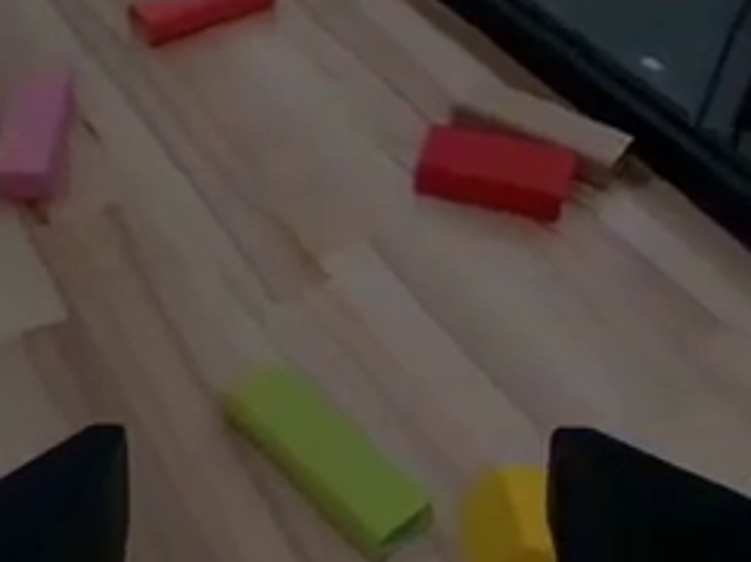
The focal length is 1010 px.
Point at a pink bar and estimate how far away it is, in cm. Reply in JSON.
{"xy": [26, 166], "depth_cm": 41.8}
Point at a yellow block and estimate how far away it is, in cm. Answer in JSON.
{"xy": [507, 535], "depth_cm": 29.3}
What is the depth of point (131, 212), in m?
0.418
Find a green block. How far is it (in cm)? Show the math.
Pixel: (361, 492)
Edges: (250, 379), (408, 537)
Apparent size = √((408 - 250)² + (537 - 379)²) = 223 px
True size ≈ 7.3 cm
Distance = focal length · true size / apparent size = 1010 · 7.3 / 223 = 33.1 cm
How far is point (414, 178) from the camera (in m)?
0.429
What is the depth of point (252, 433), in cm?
33.2
